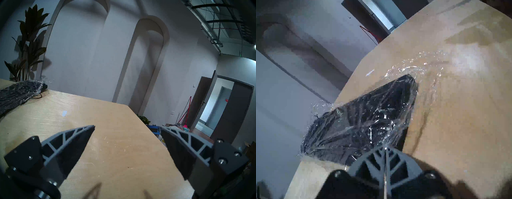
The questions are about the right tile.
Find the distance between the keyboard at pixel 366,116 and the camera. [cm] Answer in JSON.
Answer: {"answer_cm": 18.2}
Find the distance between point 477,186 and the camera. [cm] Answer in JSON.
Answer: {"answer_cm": 6.8}
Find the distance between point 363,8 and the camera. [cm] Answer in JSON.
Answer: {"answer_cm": 325.6}
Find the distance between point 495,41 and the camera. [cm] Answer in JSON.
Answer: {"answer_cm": 13.4}
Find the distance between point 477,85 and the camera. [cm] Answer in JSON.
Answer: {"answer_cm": 12.0}
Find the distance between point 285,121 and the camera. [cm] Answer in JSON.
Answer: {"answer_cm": 130.4}
